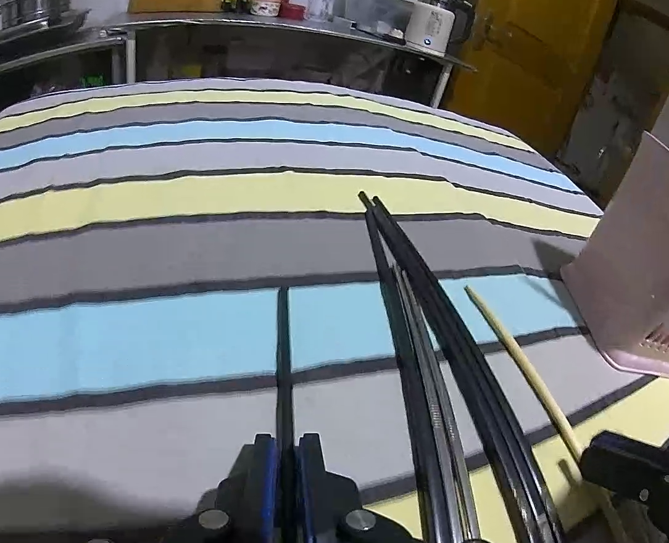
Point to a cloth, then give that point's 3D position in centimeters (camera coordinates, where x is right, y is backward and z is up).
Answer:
[110, 211], at (-12.5, -18.8, 3.9)

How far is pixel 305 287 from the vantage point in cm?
17.8

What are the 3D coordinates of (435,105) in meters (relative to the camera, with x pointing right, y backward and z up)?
(0.374, -1.266, 0.617)

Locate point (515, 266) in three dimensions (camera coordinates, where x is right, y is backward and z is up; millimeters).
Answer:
(126, -245, 8)

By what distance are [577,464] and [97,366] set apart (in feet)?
0.730

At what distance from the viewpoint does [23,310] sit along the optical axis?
5.05 inches

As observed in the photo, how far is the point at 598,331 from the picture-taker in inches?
8.67

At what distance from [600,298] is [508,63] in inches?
59.56

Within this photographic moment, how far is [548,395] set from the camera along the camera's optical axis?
16.5 centimetres

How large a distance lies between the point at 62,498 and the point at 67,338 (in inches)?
2.65

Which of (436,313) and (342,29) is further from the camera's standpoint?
(342,29)

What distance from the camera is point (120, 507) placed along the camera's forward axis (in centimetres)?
8.8

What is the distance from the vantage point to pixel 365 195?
254 millimetres

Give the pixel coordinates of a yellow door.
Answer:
(542, 39)

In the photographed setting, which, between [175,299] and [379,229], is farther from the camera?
[379,229]

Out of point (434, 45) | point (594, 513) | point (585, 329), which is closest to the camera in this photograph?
point (594, 513)

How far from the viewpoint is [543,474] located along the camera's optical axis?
0.135 metres

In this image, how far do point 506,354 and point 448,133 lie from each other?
0.338 m

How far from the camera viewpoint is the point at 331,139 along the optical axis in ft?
1.034
